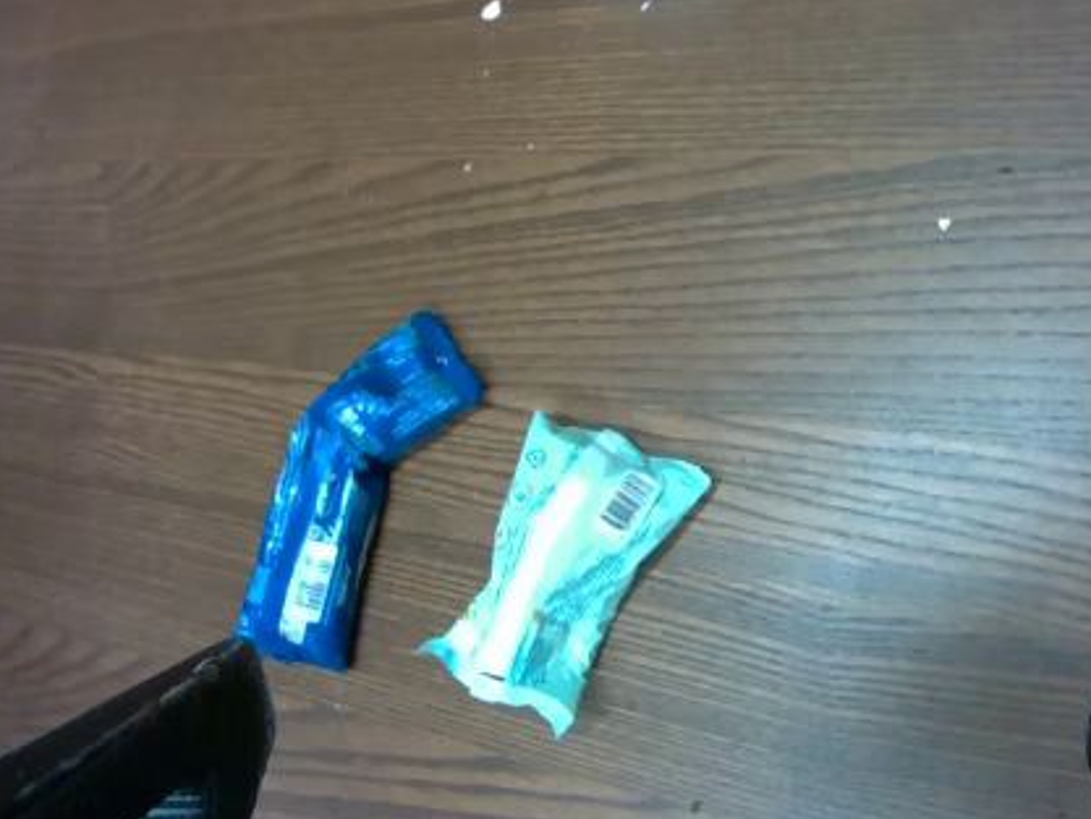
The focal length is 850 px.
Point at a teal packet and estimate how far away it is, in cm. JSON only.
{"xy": [597, 501], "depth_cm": 34.8}
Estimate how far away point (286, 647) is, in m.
0.396
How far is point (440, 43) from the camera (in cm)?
46.5
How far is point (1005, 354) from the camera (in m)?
0.338
